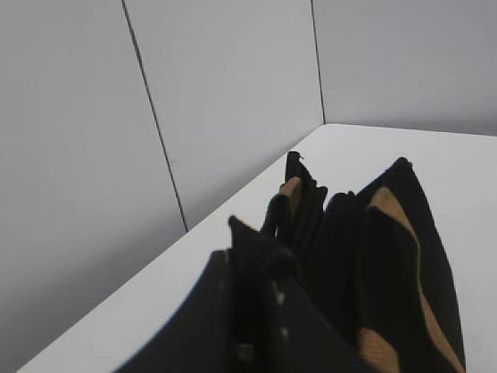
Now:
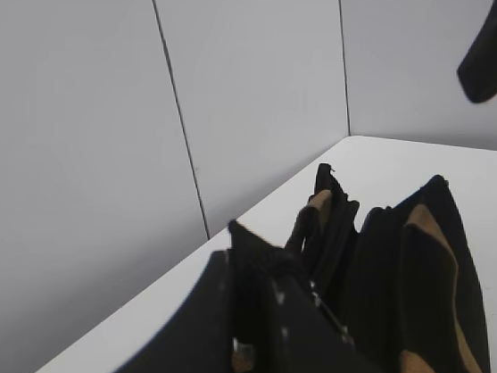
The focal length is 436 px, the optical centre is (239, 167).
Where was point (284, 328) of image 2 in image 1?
on the gripper
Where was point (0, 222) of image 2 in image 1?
out of view
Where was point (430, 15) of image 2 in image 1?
[400, 0]
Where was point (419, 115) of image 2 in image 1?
[392, 101]
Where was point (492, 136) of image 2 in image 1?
[462, 119]
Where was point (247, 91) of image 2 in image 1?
[220, 80]
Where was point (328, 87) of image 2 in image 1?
[302, 76]
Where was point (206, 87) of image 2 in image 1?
[178, 76]
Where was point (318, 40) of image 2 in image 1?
[290, 28]
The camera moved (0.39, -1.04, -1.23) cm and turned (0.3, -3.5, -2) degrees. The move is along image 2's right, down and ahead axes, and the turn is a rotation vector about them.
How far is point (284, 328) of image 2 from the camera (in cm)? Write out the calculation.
Match in image 1: it moves with the camera, so can't triangulate
Depth ≈ 8.0 cm
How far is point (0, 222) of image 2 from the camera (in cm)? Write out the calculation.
Match in image 1: out of view, so can't triangulate
Depth ≈ 45.7 cm
